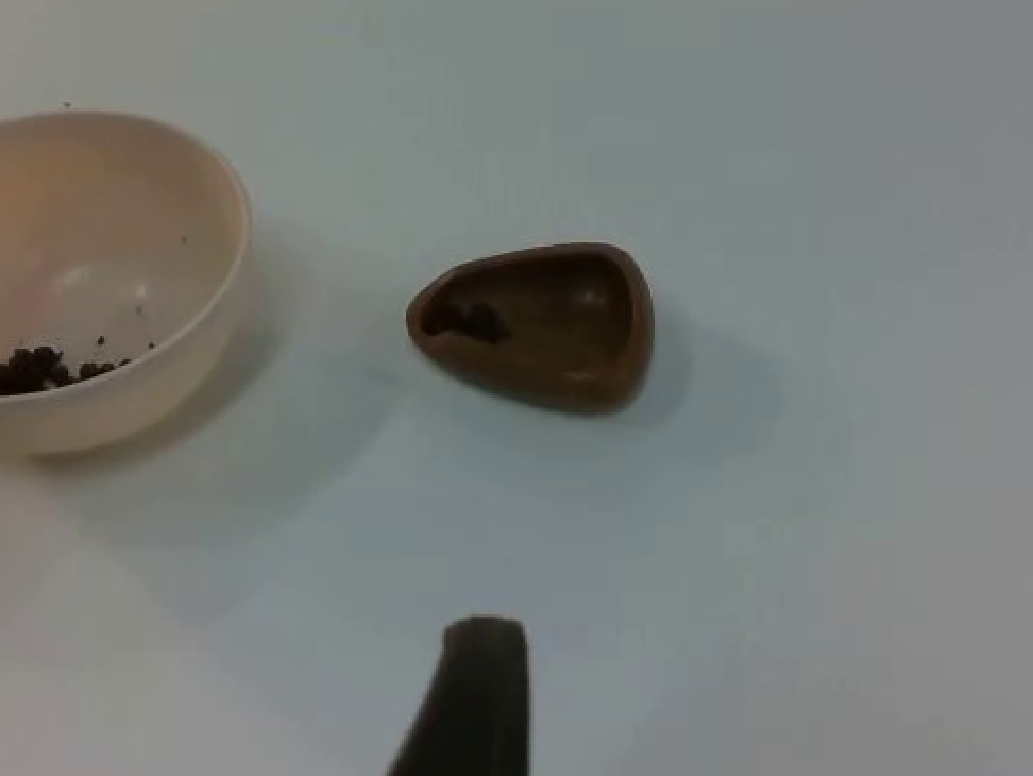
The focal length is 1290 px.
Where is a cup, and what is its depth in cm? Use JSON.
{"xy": [534, 322], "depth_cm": 50.7}
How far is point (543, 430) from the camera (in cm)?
48.1
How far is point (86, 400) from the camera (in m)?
0.418
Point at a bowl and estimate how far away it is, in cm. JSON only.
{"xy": [43, 275], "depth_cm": 52.7}
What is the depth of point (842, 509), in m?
0.455
